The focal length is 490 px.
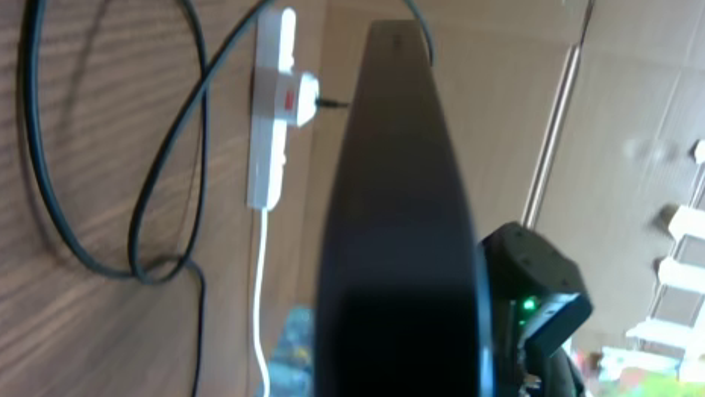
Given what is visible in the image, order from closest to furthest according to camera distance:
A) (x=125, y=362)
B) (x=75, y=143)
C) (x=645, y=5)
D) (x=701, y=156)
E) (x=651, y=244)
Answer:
1. (x=75, y=143)
2. (x=125, y=362)
3. (x=645, y=5)
4. (x=701, y=156)
5. (x=651, y=244)

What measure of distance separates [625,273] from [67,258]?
3.289ft

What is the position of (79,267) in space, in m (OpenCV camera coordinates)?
(-0.134, 0.034, 0.254)

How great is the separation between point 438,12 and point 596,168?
41.0 centimetres

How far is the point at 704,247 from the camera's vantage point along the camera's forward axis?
921 millimetres

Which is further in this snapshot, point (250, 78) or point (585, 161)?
point (585, 161)

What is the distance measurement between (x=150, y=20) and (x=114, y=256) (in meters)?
0.133

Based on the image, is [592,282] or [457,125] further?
[592,282]

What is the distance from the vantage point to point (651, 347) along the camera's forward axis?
1.007m

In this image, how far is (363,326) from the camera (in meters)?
0.049

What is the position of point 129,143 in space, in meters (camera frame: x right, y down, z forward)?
(-0.122, -0.030, 0.284)

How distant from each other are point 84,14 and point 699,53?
94.5 cm

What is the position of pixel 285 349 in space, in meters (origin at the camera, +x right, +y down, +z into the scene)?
(-0.139, 0.322, 1.052)

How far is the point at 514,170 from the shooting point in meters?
0.912

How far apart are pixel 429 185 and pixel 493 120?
870 mm

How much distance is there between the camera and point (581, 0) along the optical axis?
2.653ft

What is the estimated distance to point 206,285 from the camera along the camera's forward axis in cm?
45.3

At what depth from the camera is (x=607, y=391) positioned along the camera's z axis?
1053 millimetres

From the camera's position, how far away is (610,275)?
961 millimetres

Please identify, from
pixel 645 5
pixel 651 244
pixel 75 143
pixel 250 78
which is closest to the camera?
pixel 75 143

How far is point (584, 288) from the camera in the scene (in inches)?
10.81

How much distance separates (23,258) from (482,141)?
0.793m

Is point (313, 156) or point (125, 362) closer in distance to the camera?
point (125, 362)
